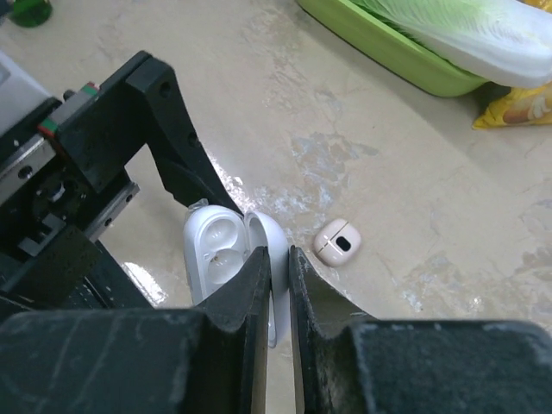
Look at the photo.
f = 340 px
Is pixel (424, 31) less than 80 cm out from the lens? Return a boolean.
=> true
